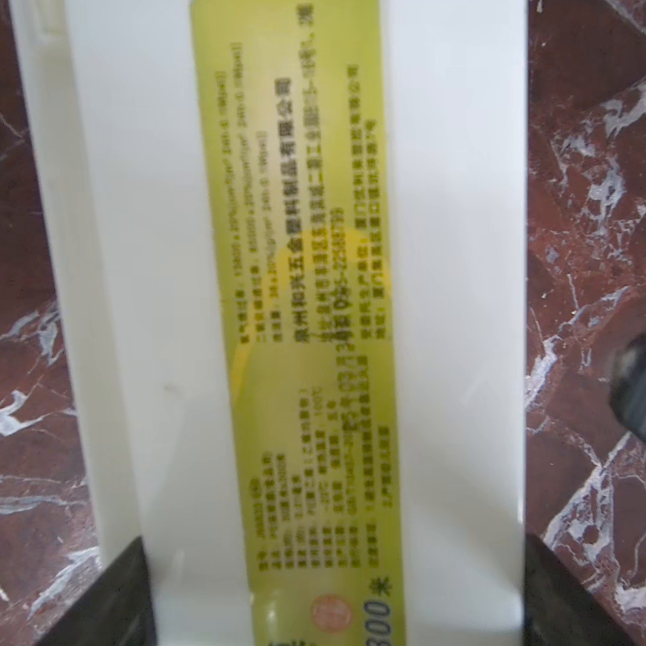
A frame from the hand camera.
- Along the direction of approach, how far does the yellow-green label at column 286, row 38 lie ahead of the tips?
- approx. 0.017 m
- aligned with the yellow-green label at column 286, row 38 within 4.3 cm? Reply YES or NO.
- NO
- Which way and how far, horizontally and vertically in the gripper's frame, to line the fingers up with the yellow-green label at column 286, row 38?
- left: 0.008 m, up: 0.092 m
